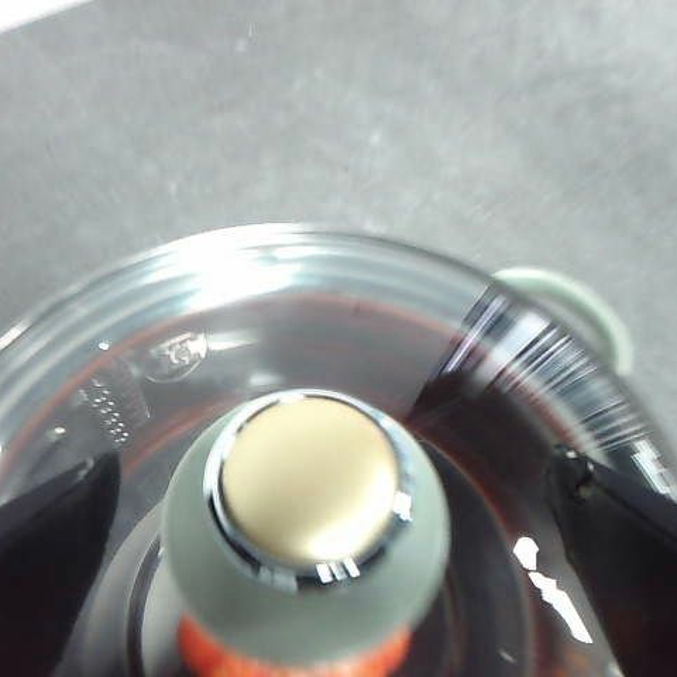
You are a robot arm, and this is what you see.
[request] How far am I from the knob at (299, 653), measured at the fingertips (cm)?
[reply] 4.5 centimetres.
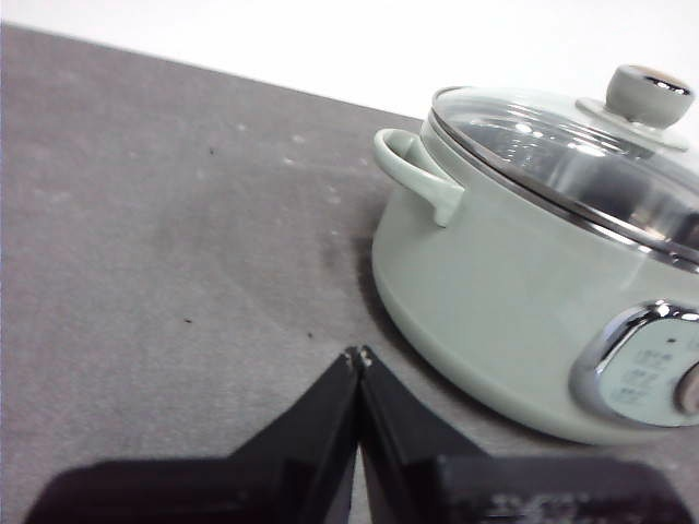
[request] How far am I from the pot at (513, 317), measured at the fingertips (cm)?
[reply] 14.4 centimetres.
